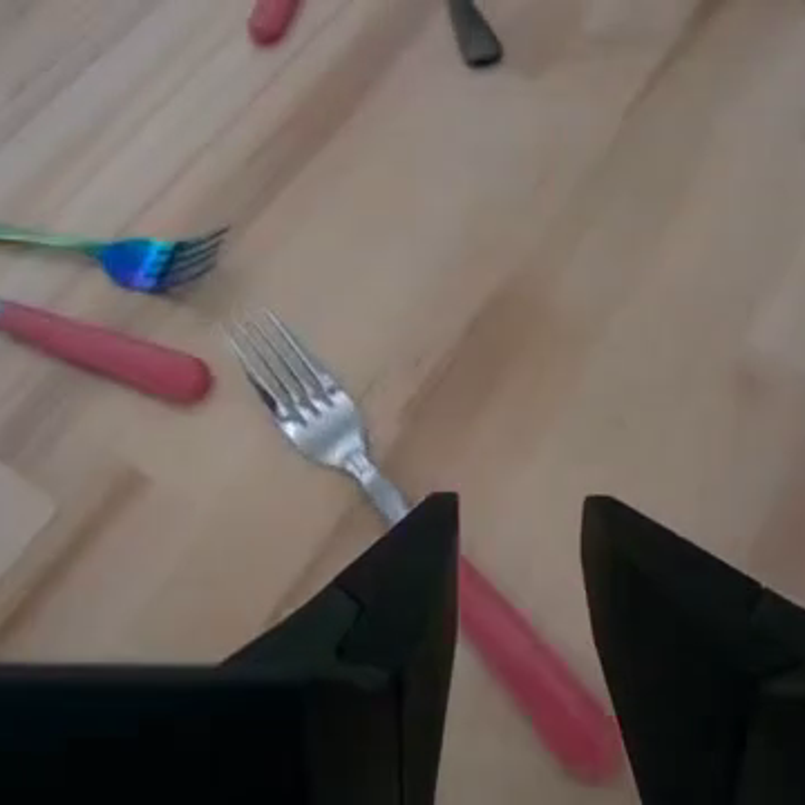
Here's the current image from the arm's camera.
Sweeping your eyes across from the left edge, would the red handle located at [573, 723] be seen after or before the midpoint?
After
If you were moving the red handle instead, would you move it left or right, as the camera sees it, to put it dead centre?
Left
